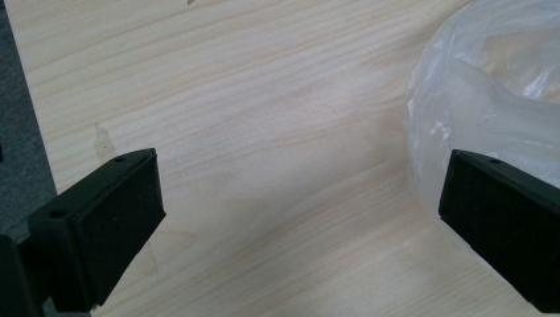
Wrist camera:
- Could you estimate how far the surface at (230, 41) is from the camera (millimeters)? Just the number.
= 179
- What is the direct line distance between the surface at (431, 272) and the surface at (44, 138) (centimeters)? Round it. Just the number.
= 22
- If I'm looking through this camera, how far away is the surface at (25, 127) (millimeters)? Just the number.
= 807
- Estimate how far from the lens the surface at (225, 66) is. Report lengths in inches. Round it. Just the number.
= 7
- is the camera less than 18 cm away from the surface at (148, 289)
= yes
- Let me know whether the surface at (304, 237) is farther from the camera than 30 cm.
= no
